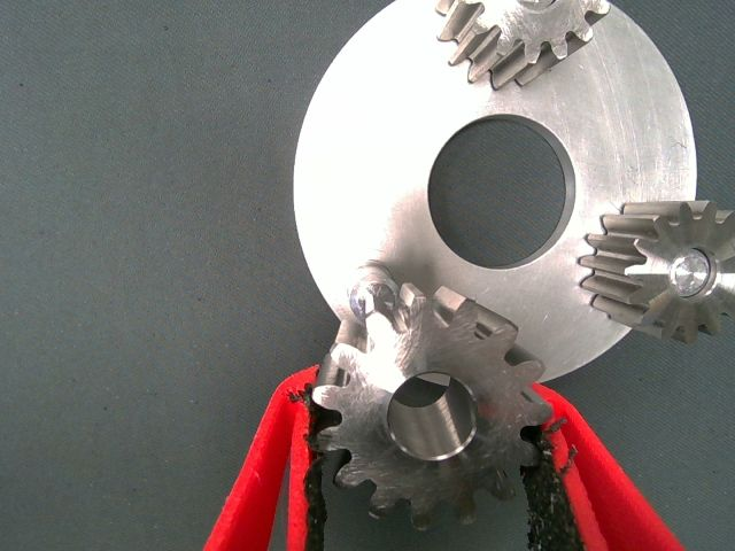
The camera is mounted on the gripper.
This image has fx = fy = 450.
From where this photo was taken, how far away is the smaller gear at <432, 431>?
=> 8.2 centimetres.
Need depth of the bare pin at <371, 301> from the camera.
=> 8.6 centimetres.
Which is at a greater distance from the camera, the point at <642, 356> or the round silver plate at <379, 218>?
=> The point at <642, 356>.
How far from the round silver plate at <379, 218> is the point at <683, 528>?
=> 18.5 centimetres.
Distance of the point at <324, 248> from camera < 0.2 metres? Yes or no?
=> Yes.
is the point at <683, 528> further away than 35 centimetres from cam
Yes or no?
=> No.
